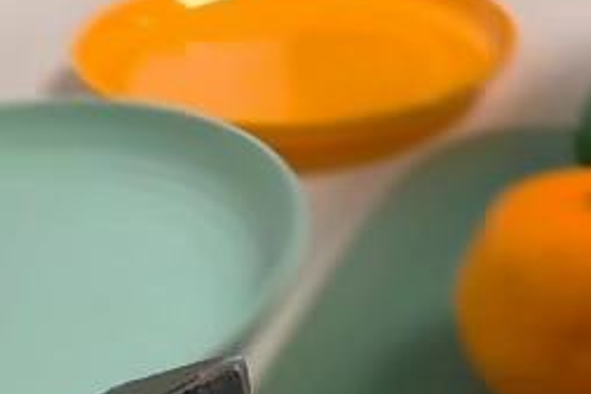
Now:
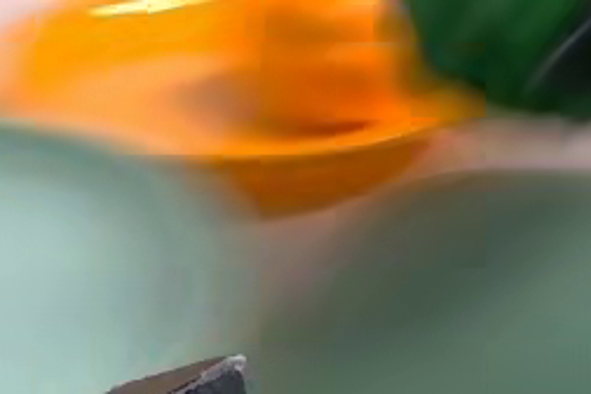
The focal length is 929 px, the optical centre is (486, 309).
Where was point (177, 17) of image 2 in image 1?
[238, 2]
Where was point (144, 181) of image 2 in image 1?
[232, 139]
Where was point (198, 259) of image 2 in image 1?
[283, 200]
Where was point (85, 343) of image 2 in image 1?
[192, 275]
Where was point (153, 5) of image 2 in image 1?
out of view
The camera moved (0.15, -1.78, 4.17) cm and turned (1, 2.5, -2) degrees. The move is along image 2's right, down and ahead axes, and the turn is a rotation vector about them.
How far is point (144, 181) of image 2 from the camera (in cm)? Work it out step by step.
Match in image 1: (232, 139)
Lens distortion: small
With the camera's turn undone = (232, 139) rotated by (-1, -2.5, 2) degrees = (195, 144)
Parallax in x = 195 - 144 = 51 px
Pixels from centre = 195 - 486 = -291 px
Depth = (focal length · move right - pixels from centre · move ahead) / parallax = (929 · 0.15 - (-291) · 4.17) / 51 = (139.35 - (-1213.47)) / 51 = 1352.82 / 51 = 26.5 cm
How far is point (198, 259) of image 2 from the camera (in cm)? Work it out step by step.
Match in image 1: (283, 200)
Lens distortion: small
With the camera's turn undone = (283, 200) rotated by (-1, -2.5, 2) degrees = (244, 208)
Parallax in y = 208 - 259 = -51 px
Pixels from centre = 208 - 309 = -101 px
Depth = (focal length · move down - pixels from centre · move ahead) / parallax = (929 · (-1.78) - (-101) · 4.17) / (-51) = (-1653.62 - (-421.17)) / (-51) = -1232.45 / (-51) = 24.2 cm
